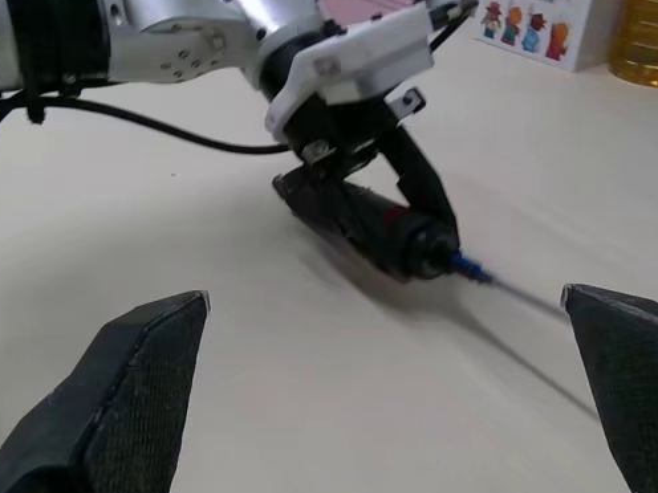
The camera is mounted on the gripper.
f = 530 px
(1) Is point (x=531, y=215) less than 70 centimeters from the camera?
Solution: Yes.
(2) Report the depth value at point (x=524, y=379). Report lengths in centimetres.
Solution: Approximately 26.3 centimeters.
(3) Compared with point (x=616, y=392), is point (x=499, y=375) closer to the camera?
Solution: No.
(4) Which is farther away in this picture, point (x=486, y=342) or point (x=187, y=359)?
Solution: Point (x=486, y=342).
